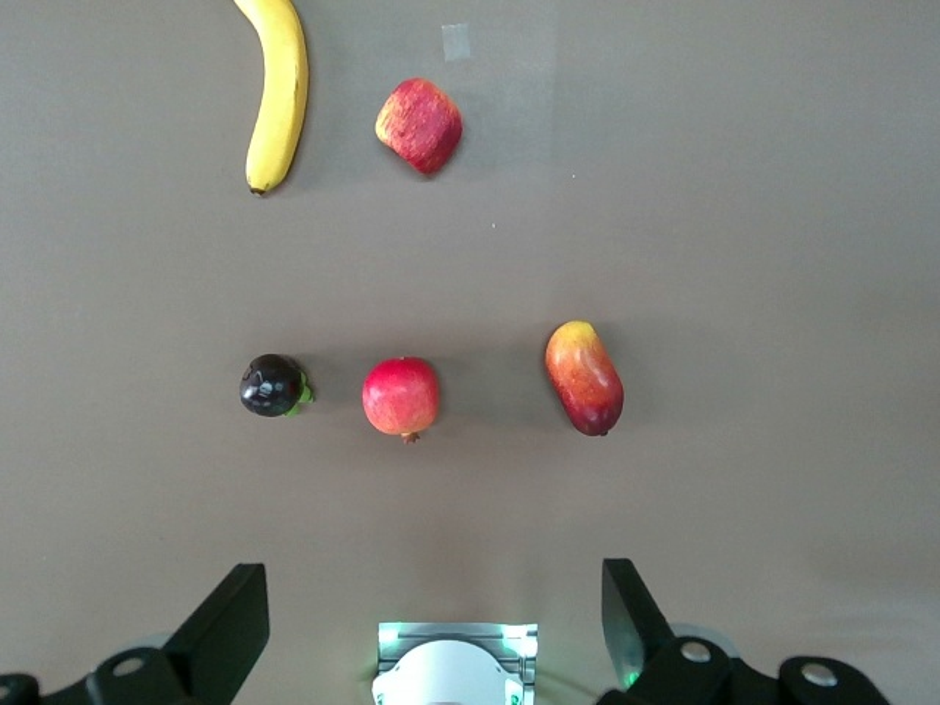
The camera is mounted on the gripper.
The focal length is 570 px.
Find the distance between the apple at (417, 127) and the banana at (281, 96). In cm, please.
12.8
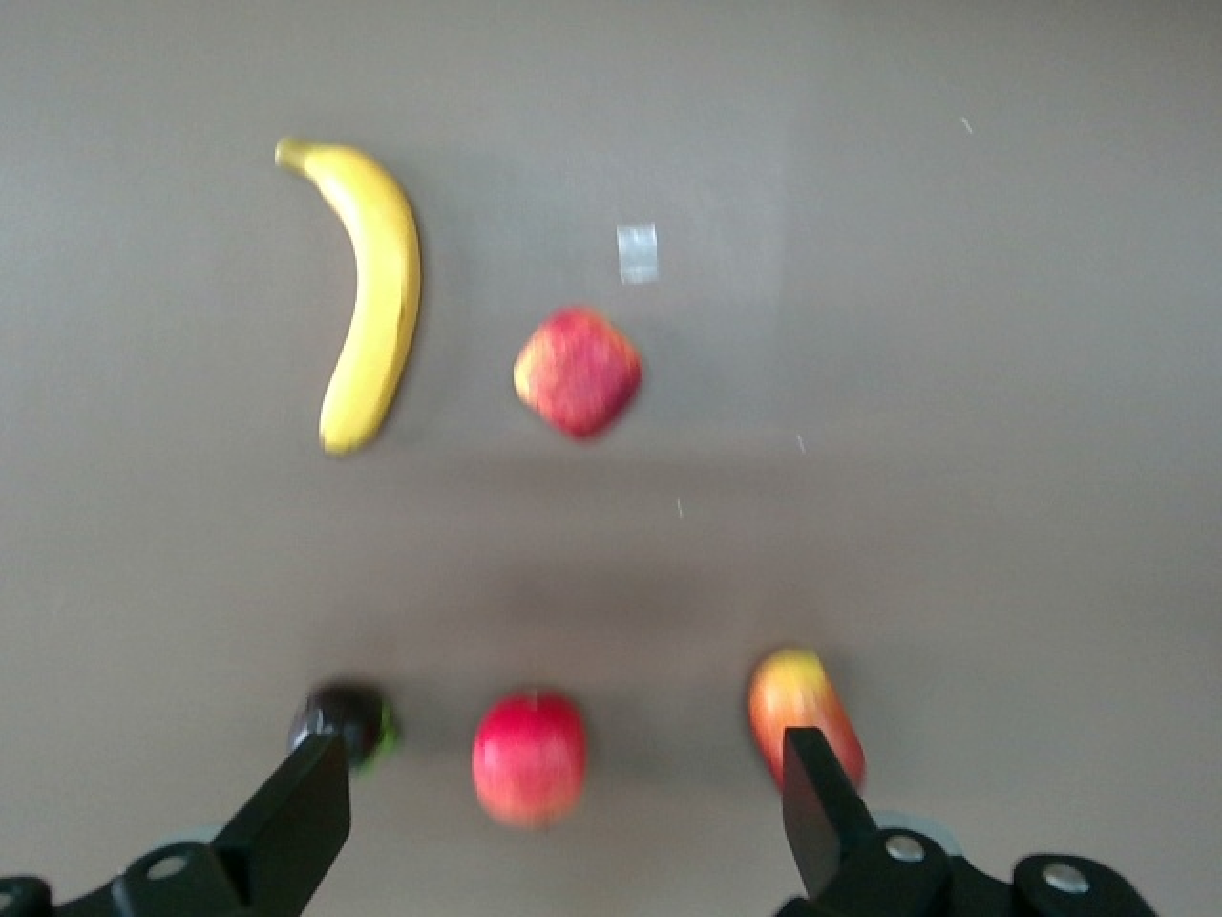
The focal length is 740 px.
Find the distance between the banana at (373, 289) and the apple at (575, 373). In cm, please.
13.2
